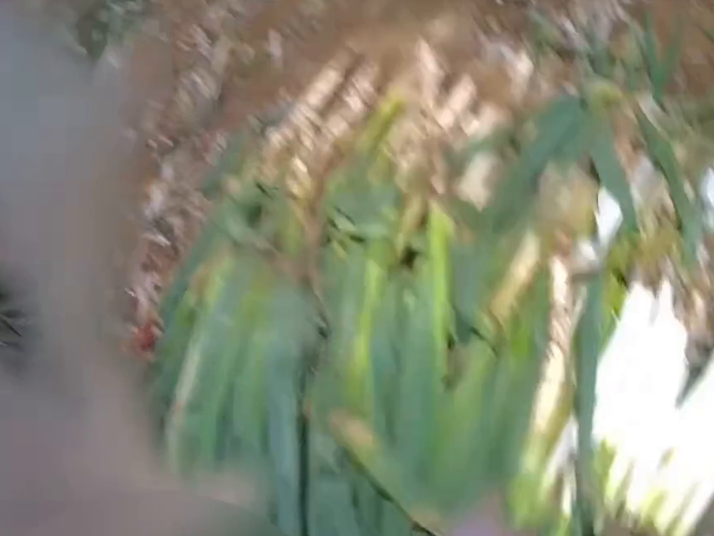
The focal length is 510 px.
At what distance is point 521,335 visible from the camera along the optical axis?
2.033 feet

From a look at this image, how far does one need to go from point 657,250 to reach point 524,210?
0.21 metres

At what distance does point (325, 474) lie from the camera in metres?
0.56

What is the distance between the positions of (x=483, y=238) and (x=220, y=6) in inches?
63.13

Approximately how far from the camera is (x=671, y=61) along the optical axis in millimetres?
1154

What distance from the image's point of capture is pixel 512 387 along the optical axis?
59.8 cm

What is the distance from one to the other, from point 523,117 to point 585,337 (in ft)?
1.18

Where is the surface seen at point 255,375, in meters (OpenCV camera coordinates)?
(-0.118, 0.115, 0.565)

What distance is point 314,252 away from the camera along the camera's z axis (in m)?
0.60

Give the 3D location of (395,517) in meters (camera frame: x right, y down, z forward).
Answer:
(0.036, 0.291, 0.554)

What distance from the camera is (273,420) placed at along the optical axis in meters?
0.56

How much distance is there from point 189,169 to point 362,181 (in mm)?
1093

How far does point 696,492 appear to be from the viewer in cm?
49.3

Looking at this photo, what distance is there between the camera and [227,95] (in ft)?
5.18

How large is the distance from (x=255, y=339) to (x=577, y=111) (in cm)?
59.8

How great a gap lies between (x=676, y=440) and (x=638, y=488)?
0.321 ft

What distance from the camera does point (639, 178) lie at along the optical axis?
0.66m

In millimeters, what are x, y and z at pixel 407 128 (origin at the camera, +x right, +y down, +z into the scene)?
(60, -189, 676)
